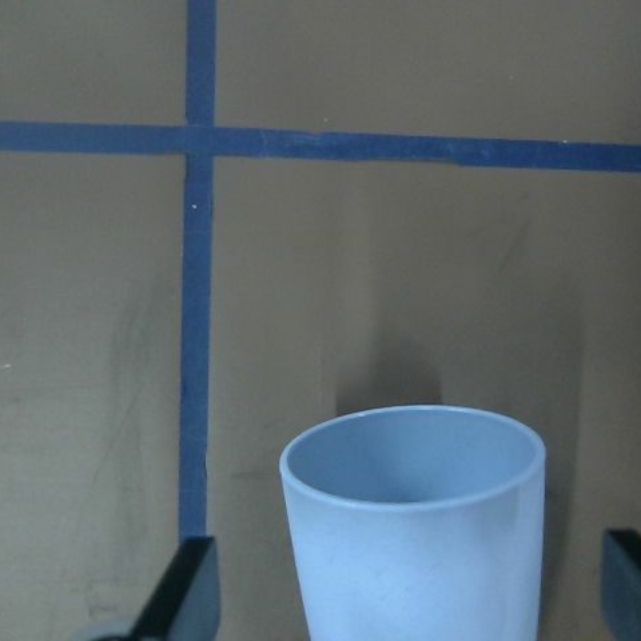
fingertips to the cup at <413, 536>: 0.009 meters
